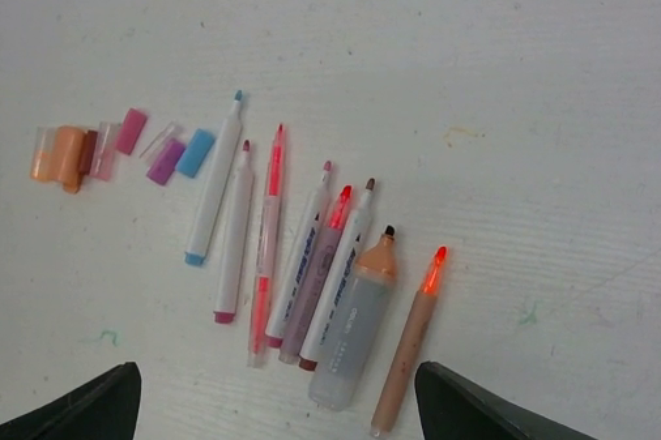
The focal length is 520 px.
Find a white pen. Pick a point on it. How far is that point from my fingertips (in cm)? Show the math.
Where the fingertips would meet: pixel (277, 348), depth ≈ 14.9 cm
White pen: pixel (229, 133), depth ≈ 31.5 cm
Forward = object depth − fingertip depth = 31.5 − 14.9 = 16.6 cm
Right of the fingertips ≈ -3.1 cm
Down from the fingertips ≈ -11.1 cm
Total distance = √(forward² + right² + down²) = √(16.6² + (-3.1)² + (-11.1)²) = 20.2 cm
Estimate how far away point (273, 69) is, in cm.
31.6
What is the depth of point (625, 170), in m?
0.24
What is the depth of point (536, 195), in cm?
25.5
